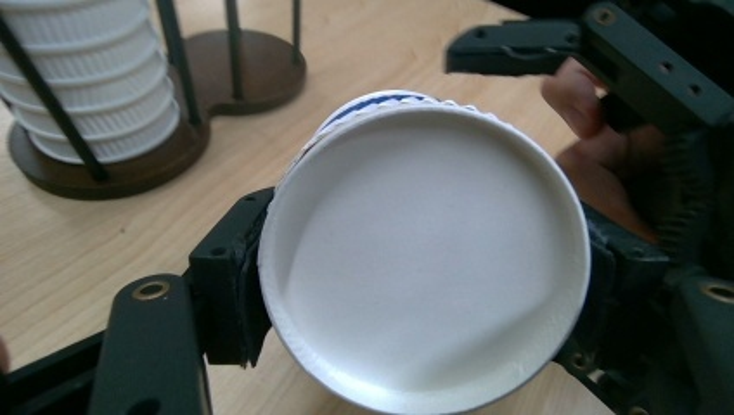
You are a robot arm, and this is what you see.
Of the spot at (26,338) and the spot at (530,121), which lies nearer to the camera? Reply in plain English.
=> The spot at (26,338) is closer.
Which of the spot at (625,185) and the spot at (416,315) is at the front, depth-wise? Reply in plain English.
=> The spot at (416,315), I think.
Estimate the distance from the camera to the spot at (598,244). Measure in m. Reply in plain English.
=> That's 0.080 metres.
What depth does the camera see the spot at (73,332) at in m? Reply in plain English.
=> The depth is 0.161 metres.
camera to the spot at (366,153) distance pls
Measure in m. Reply in plain English.
=> The camera is 0.078 metres from the spot at (366,153).
